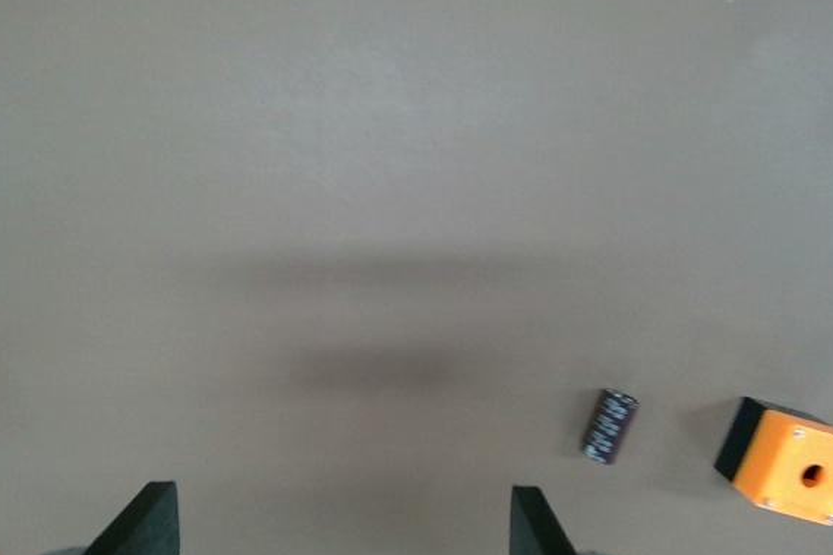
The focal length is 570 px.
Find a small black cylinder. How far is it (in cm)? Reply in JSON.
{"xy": [611, 425], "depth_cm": 48.9}
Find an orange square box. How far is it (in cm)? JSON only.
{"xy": [789, 464], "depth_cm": 46.4}
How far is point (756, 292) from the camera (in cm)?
49.5
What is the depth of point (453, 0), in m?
0.444
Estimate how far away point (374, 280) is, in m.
0.489
